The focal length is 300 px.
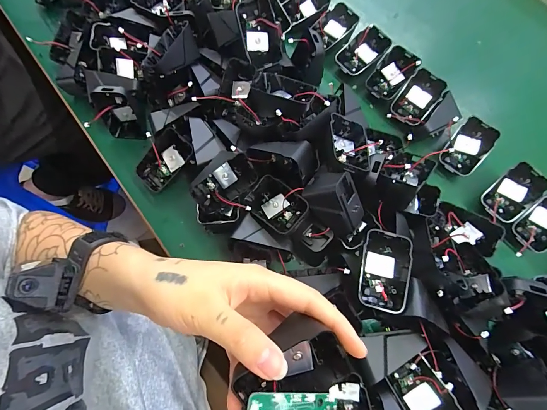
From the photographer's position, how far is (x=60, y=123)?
514 mm

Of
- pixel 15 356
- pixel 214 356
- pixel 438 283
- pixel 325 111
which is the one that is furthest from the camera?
pixel 214 356

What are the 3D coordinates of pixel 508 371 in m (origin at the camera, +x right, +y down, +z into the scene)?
(0.216, 0.154, 0.274)

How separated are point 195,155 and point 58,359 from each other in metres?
0.21

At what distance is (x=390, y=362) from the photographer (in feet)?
0.87

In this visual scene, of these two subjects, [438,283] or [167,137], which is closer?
[438,283]

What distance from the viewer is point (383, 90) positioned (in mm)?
410

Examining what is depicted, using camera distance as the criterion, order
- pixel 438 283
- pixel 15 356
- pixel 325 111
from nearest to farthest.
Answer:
pixel 15 356 → pixel 438 283 → pixel 325 111

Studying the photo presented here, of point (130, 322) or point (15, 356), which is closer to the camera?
point (15, 356)

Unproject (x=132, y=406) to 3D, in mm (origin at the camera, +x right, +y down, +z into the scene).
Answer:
(-133, 191, 282)

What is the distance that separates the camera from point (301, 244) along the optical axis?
332 mm

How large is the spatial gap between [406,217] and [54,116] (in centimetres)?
56.6

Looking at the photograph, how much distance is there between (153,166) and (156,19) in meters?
0.19

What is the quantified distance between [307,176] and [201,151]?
120mm

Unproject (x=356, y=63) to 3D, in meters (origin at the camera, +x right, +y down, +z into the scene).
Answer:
(0.117, -0.199, 0.419)

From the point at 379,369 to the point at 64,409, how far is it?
248 mm

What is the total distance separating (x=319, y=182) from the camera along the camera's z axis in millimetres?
299

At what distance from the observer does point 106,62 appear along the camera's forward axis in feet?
1.21

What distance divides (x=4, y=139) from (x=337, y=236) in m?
0.57

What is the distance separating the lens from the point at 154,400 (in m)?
0.32

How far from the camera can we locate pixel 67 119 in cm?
50.8

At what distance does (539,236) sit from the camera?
1.131 feet

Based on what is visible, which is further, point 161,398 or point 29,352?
point 161,398
